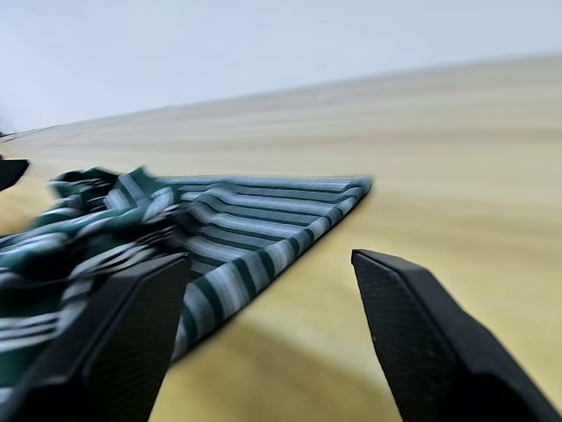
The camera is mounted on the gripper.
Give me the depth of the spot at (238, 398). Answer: About 11.8 centimeters from the camera.
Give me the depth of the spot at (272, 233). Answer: About 19.5 centimeters from the camera.
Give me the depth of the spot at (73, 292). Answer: About 16.6 centimeters from the camera.
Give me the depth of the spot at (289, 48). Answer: About 63.9 centimeters from the camera.
